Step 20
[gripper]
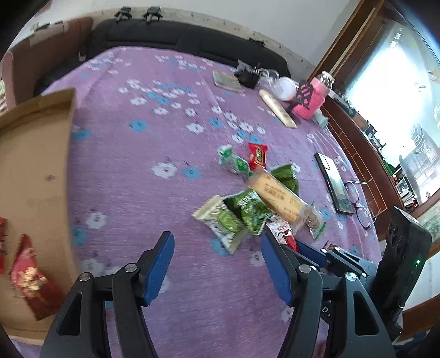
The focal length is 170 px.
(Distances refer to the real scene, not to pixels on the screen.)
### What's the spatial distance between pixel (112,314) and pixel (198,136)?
0.242 m.

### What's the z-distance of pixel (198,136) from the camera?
0.238 m.

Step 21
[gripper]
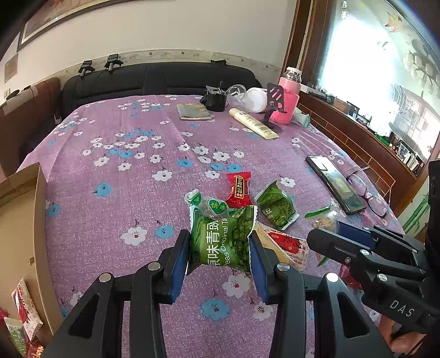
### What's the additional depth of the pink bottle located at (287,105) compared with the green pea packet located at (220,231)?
0.309 m.

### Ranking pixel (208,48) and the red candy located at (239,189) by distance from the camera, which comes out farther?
Pixel (208,48).

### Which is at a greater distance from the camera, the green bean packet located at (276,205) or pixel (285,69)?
Pixel (285,69).

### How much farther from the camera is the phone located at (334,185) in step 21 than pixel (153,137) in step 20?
0.063 m.

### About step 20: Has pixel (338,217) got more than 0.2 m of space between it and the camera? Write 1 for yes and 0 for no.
1

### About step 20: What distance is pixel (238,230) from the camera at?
0.161 m.

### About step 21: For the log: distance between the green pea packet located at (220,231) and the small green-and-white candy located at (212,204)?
0.080 m.

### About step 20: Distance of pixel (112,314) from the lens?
0.090 m.

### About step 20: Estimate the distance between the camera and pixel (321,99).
0.398 m.

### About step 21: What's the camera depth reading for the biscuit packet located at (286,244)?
0.163 m.

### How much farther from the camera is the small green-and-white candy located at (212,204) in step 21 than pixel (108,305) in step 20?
0.088 m.

